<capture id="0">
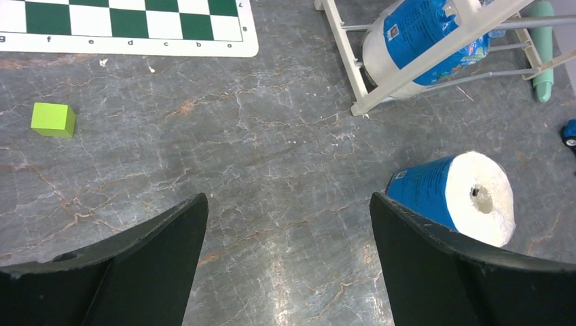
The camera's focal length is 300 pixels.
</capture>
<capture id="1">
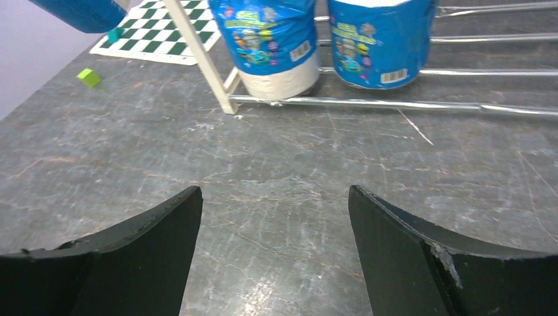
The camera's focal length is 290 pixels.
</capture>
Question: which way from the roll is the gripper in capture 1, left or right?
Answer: Left

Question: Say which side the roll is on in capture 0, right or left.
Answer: Right

